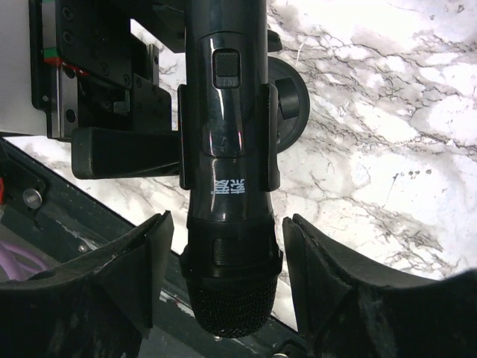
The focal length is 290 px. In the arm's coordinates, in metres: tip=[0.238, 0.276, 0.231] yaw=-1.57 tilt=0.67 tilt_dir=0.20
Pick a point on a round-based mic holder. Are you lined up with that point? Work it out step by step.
Round-based mic holder: at (294, 96)
Spot straight below the gripper: (229, 219)
Error right in the image: about 0.032 m
Error up in the image: about 0.064 m
Image right, in the arm's axes = (cos(yaw), sin(yaw)) = (cos(-1.57), sin(-1.57)) = (0.001, -1.000)
Image up, in the arm's axes = (-sin(yaw), cos(yaw)) = (1.000, 0.001)
Move = error right * image right + error up * image up = 0.032 * (0.001, -1.000) + 0.064 * (1.000, 0.001) = (0.064, -0.032) m
New position = tip + move = (0.238, 0.276) + (0.064, -0.032) = (0.302, 0.244) m
Distance to move = sqrt(0.064^2 + (-0.032)^2) = 0.072 m
Lined up (within 0.02 m)? 0.072 >= 0.02, so no
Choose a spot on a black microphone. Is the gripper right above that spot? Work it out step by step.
Black microphone: at (232, 256)
Spot straight below the gripper: (229, 219)
Error right in the image: about 0.007 m
Error up in the image: about -0.005 m
Image right, in the arm's axes = (cos(yaw), sin(yaw)) = (cos(-1.57), sin(-1.57)) = (0.001, -1.000)
Image up, in the arm's axes = (-sin(yaw), cos(yaw)) = (1.000, 0.001)
Move = error right * image right + error up * image up = 0.007 * (0.001, -1.000) + (-0.005) * (1.000, 0.001) = (-0.005, -0.007) m
New position = tip + move = (0.238, 0.276) + (-0.005, -0.007) = (0.233, 0.269) m
Distance to move = sqrt((-0.005)^2 + (-0.007)^2) = 0.009 m
Lined up (within 0.02 m)? 0.009 < 0.02, so yes
